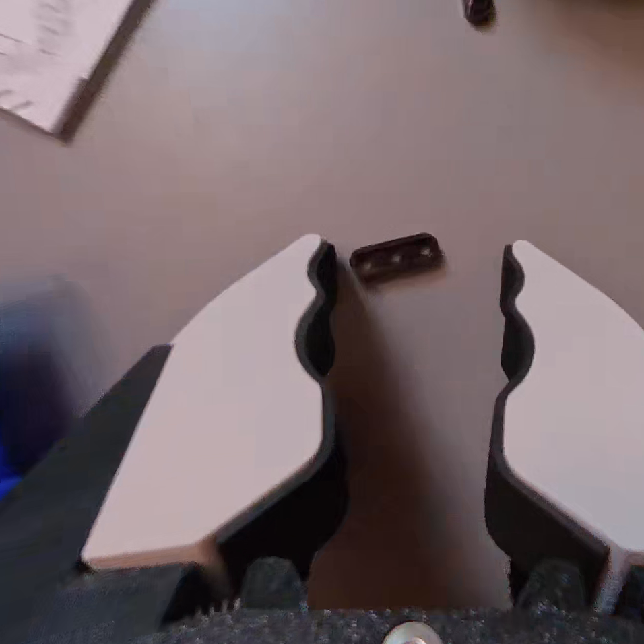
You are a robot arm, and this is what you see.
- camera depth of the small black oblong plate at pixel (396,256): 5.7 inches
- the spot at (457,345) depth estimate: 5.7 inches
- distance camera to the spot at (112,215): 6.3 inches
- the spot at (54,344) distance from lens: 6.4 inches
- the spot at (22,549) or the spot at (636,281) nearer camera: The spot at (22,549)
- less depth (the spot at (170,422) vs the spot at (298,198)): The spot at (170,422)
